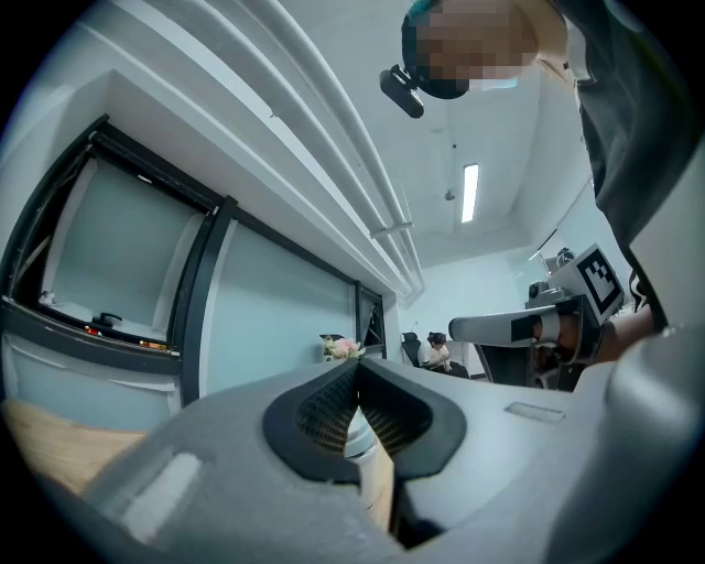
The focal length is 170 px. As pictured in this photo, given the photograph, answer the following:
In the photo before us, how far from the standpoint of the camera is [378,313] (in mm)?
2940

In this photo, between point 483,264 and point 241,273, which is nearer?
point 241,273

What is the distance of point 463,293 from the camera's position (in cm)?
316.5

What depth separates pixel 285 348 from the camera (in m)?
1.126

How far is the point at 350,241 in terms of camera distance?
169.1 centimetres

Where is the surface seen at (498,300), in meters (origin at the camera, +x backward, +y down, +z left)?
(-2.757, 0.423, -2.879)

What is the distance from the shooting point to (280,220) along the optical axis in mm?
1066

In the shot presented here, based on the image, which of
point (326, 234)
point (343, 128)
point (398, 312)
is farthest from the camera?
point (398, 312)

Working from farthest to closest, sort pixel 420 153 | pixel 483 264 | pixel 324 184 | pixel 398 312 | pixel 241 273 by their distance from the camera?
1. pixel 483 264
2. pixel 398 312
3. pixel 420 153
4. pixel 324 184
5. pixel 241 273

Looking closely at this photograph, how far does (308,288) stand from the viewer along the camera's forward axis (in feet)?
4.924

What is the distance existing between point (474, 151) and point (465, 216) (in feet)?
3.504

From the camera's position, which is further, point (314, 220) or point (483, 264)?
point (483, 264)

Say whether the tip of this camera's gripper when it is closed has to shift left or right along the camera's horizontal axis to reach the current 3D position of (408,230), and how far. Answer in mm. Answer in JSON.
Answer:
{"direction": "right", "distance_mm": 526}

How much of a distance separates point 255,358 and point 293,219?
950 millimetres

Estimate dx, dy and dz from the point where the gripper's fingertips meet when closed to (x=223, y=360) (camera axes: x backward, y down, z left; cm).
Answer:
(-60.7, 39.6, 74.2)

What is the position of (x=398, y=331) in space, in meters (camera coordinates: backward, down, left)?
(-2.723, 0.884, -0.715)

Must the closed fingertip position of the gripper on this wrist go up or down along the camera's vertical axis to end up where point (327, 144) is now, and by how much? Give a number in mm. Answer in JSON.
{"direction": "up", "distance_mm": 819}

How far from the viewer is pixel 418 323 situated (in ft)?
10.714

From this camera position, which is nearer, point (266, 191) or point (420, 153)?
point (266, 191)

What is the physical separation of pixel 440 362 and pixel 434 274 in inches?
84.18

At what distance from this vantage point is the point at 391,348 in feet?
8.796

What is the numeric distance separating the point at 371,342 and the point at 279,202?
256.5 cm

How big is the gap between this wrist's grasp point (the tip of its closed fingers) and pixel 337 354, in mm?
702

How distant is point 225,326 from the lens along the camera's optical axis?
0.779 m

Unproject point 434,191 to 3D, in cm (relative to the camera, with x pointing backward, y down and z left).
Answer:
(-253.7, -153.7, -135.7)

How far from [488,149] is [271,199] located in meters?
3.070

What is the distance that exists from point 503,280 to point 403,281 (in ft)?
7.264
